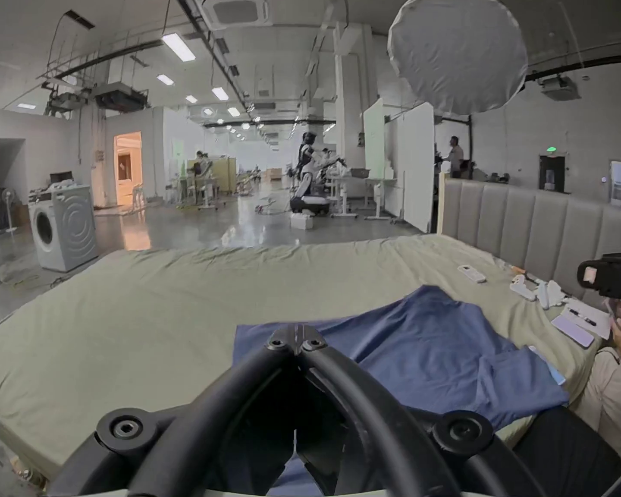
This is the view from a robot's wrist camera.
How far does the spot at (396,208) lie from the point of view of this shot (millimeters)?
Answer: It's 4071 millimeters away.
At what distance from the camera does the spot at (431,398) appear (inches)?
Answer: Approximately 15 inches.
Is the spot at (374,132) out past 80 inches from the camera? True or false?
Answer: True
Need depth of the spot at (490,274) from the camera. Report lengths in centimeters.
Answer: The spot at (490,274) sits about 84 centimeters away.
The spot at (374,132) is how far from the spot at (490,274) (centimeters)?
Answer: Looks like 407 centimeters.
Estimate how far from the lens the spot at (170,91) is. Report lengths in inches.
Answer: 228 inches from the camera.
